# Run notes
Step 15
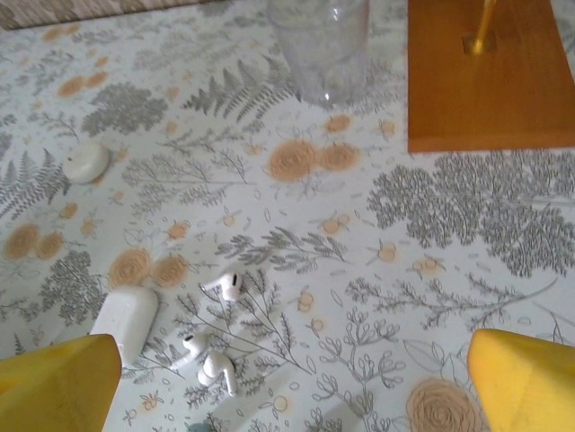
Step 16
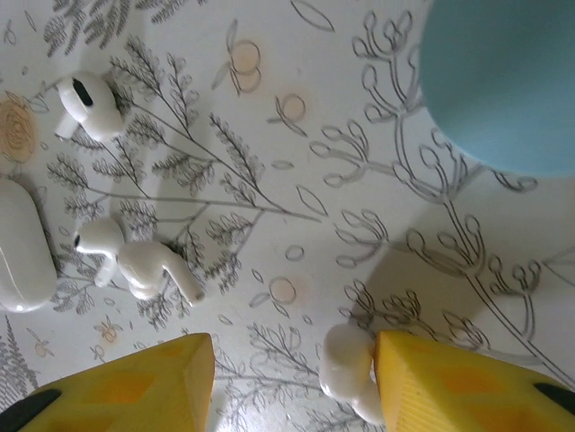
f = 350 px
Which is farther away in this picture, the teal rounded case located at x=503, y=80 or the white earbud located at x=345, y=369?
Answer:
It would be the white earbud.
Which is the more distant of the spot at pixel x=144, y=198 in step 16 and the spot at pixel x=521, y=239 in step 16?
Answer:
That would be the spot at pixel x=144, y=198 in step 16.
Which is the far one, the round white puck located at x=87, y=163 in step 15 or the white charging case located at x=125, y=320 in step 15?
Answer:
The round white puck sits farther back.
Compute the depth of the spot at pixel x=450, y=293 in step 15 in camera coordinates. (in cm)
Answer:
The camera is 23.1 centimeters from the spot at pixel x=450, y=293 in step 15.
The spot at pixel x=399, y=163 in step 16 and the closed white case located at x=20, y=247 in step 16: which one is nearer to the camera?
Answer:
The spot at pixel x=399, y=163 in step 16 is the nearer one.
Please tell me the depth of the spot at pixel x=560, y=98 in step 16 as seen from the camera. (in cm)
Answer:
Its depth is about 5.1 centimeters.
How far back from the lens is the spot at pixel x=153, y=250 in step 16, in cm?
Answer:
Roughly 12.1 centimeters.
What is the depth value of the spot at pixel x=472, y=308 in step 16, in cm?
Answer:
It's about 8.7 centimeters away.
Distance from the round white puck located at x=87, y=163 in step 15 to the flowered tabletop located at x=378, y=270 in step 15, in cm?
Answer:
~31.0 centimeters
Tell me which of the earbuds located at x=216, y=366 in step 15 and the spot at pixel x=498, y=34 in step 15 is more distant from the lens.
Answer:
The spot at pixel x=498, y=34 in step 15 is farther.
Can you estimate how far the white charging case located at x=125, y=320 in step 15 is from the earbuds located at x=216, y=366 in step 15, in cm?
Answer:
Close to 8.0 centimeters.
